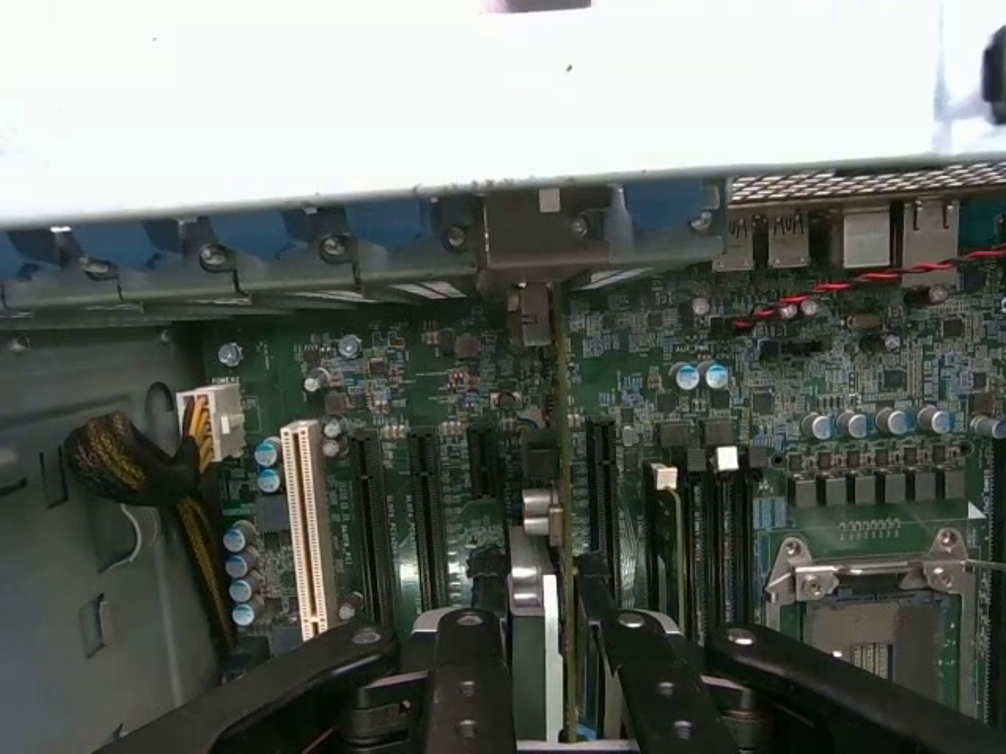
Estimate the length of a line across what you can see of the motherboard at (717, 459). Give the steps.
Real size ≈ 26.9 cm
Edges: (231, 459), (994, 459)
Size in pixels = 994 - 231 = 763 px
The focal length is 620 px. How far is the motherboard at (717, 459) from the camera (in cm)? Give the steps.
Distance from the camera = focal length · real size / size in pixels = 620 · 26.9 / 763 = 21.9 cm
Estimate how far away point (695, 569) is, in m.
0.22
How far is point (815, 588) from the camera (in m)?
0.22
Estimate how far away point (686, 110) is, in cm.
6.1
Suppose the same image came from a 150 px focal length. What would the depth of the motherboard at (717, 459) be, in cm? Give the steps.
Distance from the camera = focal length · real size / size in pixels = 150 · 26.9 / 763 = 5.3 cm
